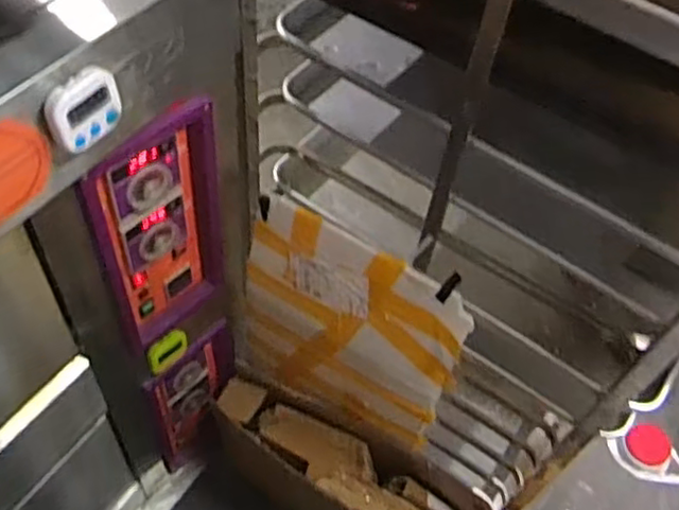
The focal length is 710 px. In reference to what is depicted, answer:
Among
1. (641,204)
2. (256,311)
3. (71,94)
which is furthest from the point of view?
(256,311)

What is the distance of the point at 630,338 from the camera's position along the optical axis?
0.94 metres

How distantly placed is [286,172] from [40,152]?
1.629 ft

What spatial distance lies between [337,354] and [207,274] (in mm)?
256

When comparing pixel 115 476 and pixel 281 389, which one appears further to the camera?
pixel 115 476

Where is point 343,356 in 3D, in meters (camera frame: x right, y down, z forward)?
(0.006, 0.169, 1.174)

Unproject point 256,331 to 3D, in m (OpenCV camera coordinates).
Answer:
(-0.147, 0.135, 1.251)

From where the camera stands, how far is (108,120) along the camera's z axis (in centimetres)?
63.3

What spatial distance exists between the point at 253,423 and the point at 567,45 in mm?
929

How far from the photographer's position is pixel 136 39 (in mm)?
636

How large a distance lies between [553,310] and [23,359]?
97.9cm

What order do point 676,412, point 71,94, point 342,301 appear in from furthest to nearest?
point 676,412 → point 342,301 → point 71,94

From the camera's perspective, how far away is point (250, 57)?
84.6 cm

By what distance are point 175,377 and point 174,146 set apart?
0.57 m

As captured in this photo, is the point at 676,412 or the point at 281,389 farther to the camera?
the point at 676,412

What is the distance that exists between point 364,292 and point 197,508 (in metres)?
0.98

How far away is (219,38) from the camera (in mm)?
760

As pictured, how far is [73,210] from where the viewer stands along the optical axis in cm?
78.2

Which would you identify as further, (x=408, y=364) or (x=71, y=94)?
(x=408, y=364)

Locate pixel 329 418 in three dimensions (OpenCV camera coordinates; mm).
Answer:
(-19, 314, 1361)

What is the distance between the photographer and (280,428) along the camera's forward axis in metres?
1.39

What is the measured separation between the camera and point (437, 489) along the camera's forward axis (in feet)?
4.28

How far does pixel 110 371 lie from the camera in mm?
1025
